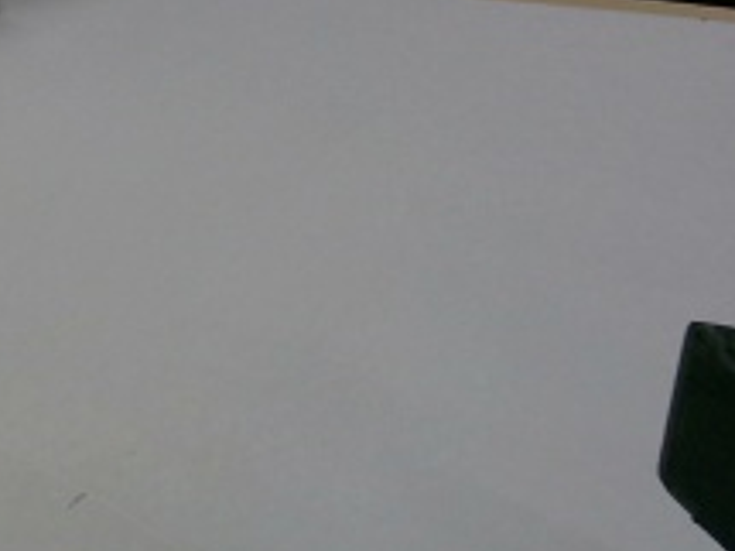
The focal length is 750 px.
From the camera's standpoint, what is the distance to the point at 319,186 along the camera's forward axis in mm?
297

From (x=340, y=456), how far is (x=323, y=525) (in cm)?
2.1

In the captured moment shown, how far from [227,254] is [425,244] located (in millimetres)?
69

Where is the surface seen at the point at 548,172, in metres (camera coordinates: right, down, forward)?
(0.068, -0.040, 0.306)

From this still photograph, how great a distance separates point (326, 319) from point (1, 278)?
4.60 inches

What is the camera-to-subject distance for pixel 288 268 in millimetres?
255

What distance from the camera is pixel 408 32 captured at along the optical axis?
41.8cm

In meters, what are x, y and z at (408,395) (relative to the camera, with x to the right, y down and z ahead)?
(0.011, 0.034, 0.213)

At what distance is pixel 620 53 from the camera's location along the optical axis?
0.39 metres

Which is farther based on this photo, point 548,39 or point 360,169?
point 548,39

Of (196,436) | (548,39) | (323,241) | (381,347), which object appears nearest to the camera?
(196,436)

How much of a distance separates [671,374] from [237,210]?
15.4cm

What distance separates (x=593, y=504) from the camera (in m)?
0.19

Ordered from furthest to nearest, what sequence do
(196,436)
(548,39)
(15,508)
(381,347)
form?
1. (548,39)
2. (381,347)
3. (196,436)
4. (15,508)

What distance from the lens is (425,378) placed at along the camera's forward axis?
219 millimetres

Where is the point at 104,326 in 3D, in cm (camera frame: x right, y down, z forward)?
(-8.5, 1.6, 22.9)

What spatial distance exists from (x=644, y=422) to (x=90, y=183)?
0.719 ft

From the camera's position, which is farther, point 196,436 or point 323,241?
point 323,241

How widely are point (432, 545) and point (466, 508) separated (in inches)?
0.55

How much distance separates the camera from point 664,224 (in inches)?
11.04

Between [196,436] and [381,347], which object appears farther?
[381,347]

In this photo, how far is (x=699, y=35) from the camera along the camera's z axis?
407 millimetres

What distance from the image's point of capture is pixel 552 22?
0.43m
